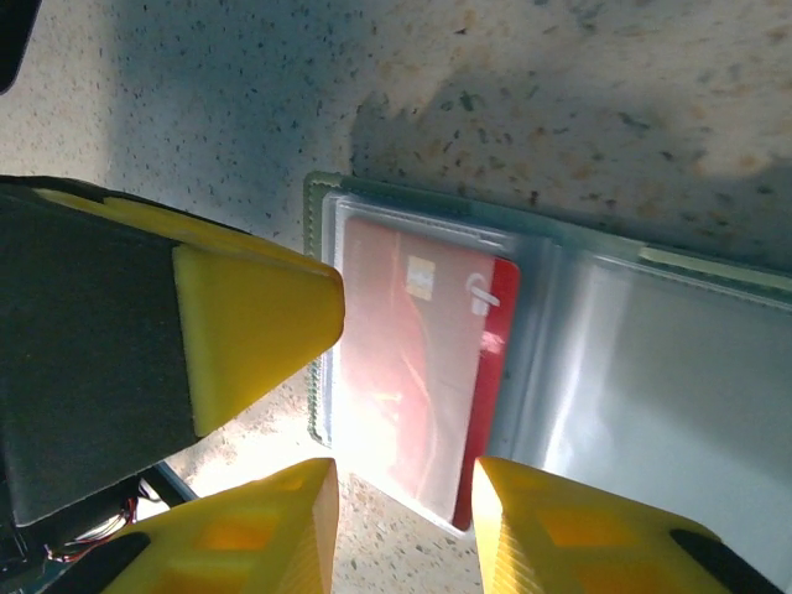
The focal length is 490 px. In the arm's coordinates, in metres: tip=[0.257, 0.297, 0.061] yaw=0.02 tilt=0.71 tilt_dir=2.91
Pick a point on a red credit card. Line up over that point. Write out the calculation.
Red credit card: pixel (430, 302)
Going straight down, the gripper lands at: (507, 401)
Error right in the picture ~ -0.023 m
Error up in the picture ~ 0.022 m
Picture right, in the arm's axes = (cos(yaw), sin(yaw)) = (cos(0.02), sin(0.02)) = (1.000, 0.020)
Picture up, in the arm's axes = (-sin(yaw), cos(yaw)) = (-0.020, 1.000)
Move = error right * picture right + error up * picture up = -0.023 * (1.000, 0.020) + 0.022 * (-0.020, 1.000) = (-0.023, 0.022) m
Goal = tip + move = (0.257, 0.297) + (-0.023, 0.022) = (0.234, 0.319) m
Length of the move = sqrt((-0.023)**2 + 0.022**2) = 0.032 m
Already lined up (within 0.02 m)? 0.032 >= 0.02, so no
